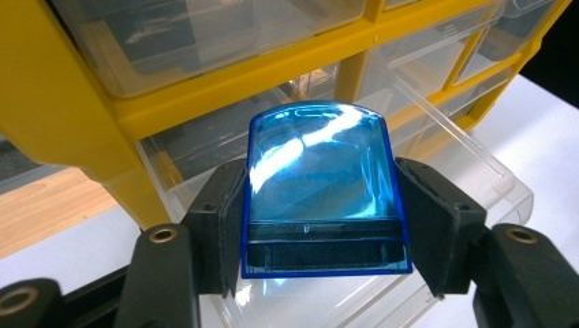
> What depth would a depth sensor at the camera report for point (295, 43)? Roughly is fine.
13 centimetres
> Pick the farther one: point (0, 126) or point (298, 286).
Point (298, 286)
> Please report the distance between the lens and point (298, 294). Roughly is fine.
27 centimetres
